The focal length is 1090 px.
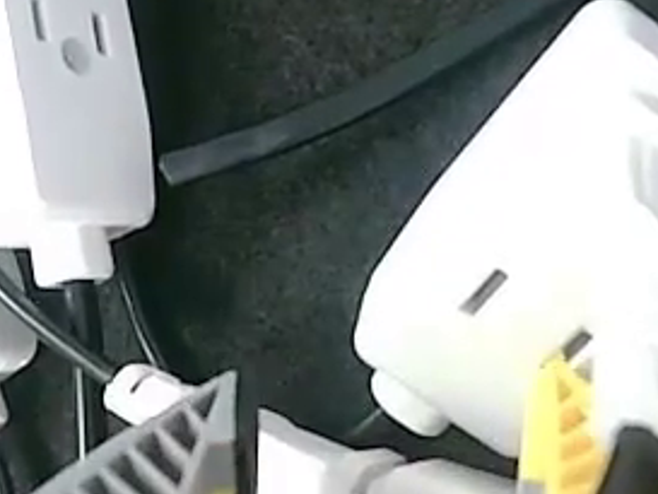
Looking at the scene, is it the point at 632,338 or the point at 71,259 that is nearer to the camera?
the point at 632,338

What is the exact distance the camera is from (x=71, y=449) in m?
0.177

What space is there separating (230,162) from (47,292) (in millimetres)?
36

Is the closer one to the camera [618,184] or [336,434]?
[618,184]

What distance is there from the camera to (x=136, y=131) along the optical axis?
15.7 centimetres

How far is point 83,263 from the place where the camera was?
14.6 cm

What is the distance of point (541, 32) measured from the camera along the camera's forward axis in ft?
0.505

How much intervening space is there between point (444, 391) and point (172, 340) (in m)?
0.056

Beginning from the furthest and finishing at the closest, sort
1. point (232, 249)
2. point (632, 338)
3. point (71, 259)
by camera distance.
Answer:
point (232, 249)
point (71, 259)
point (632, 338)

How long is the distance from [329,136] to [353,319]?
0.028 metres

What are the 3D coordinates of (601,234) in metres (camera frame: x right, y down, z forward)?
(0.028, -0.001, 0.113)

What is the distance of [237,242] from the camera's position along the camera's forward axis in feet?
0.558

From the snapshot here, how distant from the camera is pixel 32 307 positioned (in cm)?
16.5

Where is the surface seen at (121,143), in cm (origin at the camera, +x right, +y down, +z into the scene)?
(-2.9, -1.5, 15.5)

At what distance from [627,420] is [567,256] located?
2.5 centimetres

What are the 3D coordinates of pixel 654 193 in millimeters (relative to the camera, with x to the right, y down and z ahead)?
(32, -5, 110)

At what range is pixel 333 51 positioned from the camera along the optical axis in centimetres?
16.8

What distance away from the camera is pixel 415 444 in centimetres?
15.3

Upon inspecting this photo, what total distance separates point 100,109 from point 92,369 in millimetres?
38

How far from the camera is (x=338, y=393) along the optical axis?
160 mm

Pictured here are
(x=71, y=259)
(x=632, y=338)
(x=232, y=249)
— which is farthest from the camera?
(x=232, y=249)

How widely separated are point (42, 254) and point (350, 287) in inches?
1.75

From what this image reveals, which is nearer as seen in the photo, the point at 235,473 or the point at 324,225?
the point at 235,473
